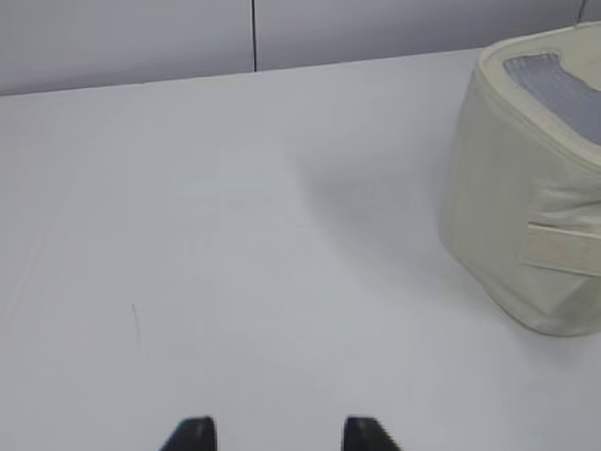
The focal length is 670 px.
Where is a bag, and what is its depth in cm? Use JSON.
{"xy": [572, 213], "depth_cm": 39.2}
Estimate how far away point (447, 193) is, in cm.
49.8
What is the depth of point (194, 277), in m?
0.497
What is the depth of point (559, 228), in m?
0.405
